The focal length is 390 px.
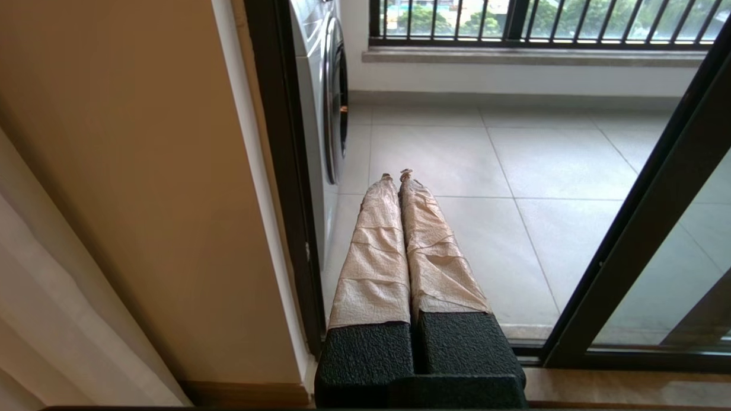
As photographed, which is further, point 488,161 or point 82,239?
point 488,161

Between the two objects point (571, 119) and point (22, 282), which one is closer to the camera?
point (22, 282)

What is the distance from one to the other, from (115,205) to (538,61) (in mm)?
2085

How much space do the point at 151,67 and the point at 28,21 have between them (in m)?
0.127

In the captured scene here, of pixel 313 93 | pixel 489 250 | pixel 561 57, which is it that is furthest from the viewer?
pixel 561 57

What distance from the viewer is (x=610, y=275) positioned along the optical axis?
2.564ft

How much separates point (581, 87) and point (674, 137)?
5.646ft

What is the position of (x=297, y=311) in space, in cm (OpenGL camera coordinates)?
(-15.0, -23.6, -84.7)

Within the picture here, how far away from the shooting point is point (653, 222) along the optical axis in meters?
0.688

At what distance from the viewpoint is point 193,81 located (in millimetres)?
446

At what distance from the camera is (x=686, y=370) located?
1004 millimetres

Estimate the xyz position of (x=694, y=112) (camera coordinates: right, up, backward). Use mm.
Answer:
(480, 136, -556)

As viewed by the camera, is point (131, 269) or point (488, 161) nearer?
point (131, 269)

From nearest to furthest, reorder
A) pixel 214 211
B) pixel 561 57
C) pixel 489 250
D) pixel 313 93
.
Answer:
pixel 214 211
pixel 313 93
pixel 489 250
pixel 561 57

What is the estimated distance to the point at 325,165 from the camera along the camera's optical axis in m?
1.063

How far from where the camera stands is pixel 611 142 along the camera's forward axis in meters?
1.878

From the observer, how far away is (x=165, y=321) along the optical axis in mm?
759

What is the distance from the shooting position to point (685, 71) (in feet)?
6.482

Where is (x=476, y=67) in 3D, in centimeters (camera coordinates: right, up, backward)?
(60.3, 74.6, -207.7)

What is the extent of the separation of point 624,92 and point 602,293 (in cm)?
171.9

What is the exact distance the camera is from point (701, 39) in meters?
2.011

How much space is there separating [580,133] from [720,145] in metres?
1.499

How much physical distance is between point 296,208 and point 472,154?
4.668 ft
